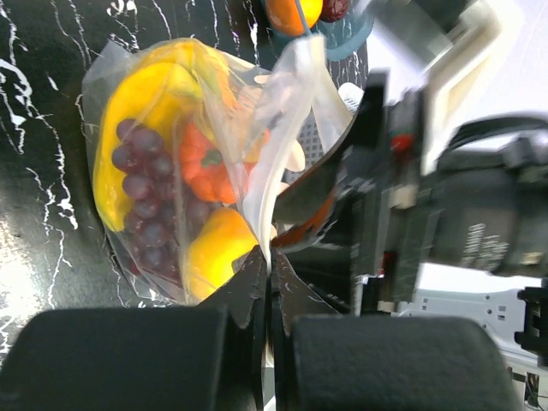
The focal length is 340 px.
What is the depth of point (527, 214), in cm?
12.7
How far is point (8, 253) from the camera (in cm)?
24.2
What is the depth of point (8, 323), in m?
0.245
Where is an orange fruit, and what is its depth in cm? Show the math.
Position in the image: (288, 21)
Edge pixels: (269, 18), (318, 18)
Span in the image = 318 - 269 = 49 px
Actual span ≈ 6.7 cm
Distance = focal length · actual span / span in the image = 340 · 6.7 / 49 = 46.5 cm
